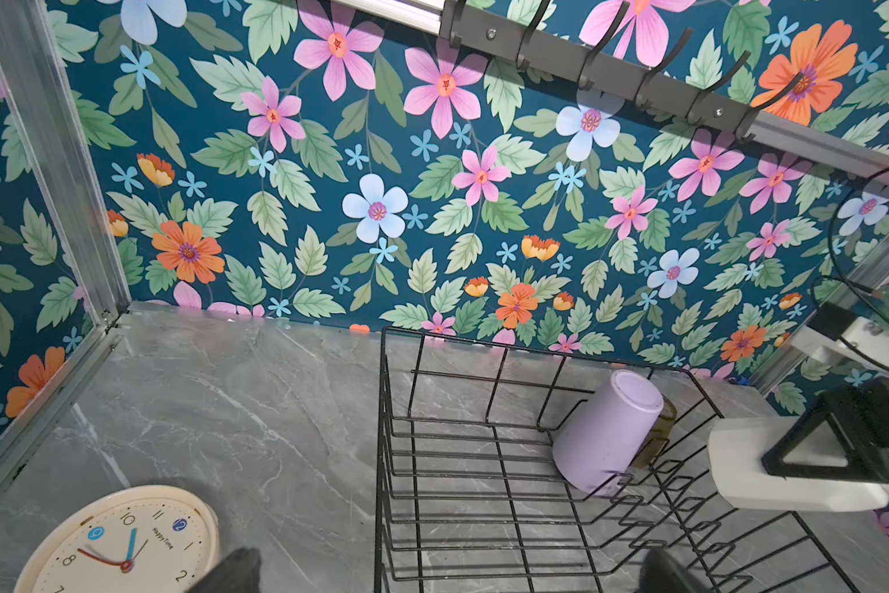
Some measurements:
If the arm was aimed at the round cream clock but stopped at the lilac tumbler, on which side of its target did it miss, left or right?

right

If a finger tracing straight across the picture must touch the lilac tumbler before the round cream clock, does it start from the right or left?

right

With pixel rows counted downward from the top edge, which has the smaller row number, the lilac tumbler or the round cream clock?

the lilac tumbler

